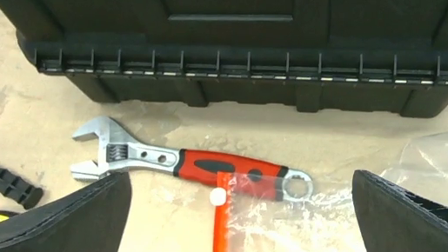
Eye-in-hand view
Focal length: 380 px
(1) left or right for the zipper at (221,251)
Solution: left
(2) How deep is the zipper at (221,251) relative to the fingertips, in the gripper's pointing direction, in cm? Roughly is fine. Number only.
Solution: 6
